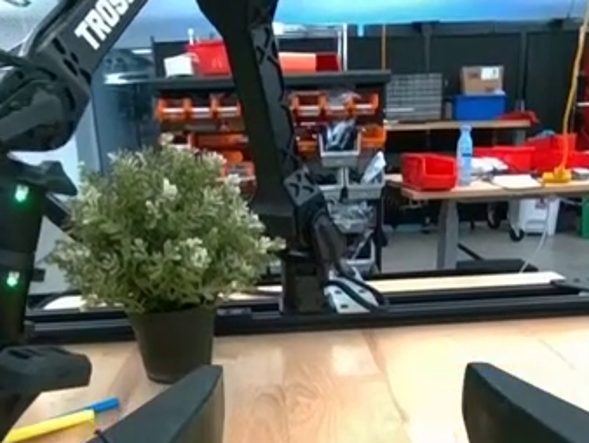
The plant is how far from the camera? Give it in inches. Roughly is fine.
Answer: About 18 inches.
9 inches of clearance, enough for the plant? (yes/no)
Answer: Yes.
